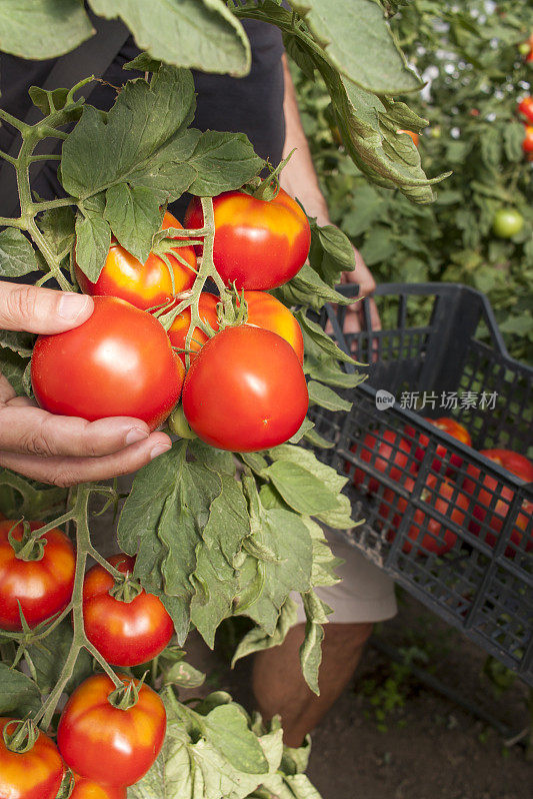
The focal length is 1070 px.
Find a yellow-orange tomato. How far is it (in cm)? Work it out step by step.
Position in the image: (255, 238)
Endpoints: (187, 211), (306, 257)
Size in pixels = √((306 − 187)² + (257 − 211)²) = 128 px
Physical size ≈ 7.3 cm
Distance = focal length × physical size / size in pixels = 1070 × 7.3 / 128 = 61.0 cm
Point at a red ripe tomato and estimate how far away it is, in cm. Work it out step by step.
Position in the image: (109, 367)
Endpoints: (31, 369), (181, 365)
Size in pixels = √((181 − 31)² + (369 − 365)²) = 150 px
Physical size ≈ 7.8 cm
Distance = focal length × physical size / size in pixels = 1070 × 7.8 / 150 = 55.6 cm
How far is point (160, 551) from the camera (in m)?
0.63
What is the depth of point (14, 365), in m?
0.63
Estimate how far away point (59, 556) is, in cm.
71.1
